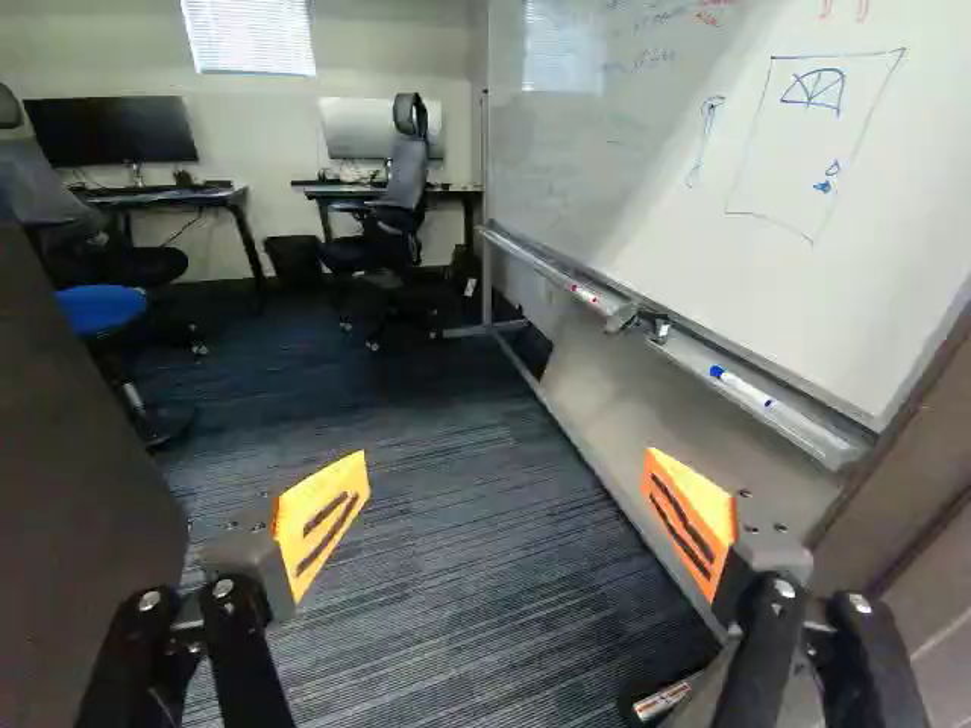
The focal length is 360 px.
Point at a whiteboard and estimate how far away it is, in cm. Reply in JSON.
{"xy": [729, 167], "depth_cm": 62.5}
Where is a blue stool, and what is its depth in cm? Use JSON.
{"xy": [100, 311], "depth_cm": 111.7}
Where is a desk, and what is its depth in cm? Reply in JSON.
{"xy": [152, 196], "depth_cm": 211.8}
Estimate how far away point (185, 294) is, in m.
2.703
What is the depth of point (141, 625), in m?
0.092
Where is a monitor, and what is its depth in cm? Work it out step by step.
Location: (109, 131)
Opposite edges: (110, 97), (112, 164)
Size in pixels = √((112 - 110)² + (164 - 97)²) = 67 px
Physical size ≈ 36.8 cm
Depth = focal length · physical size / size in pixels = 360 · 36.8 / 67 = 197.7 cm
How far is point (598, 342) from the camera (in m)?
1.353
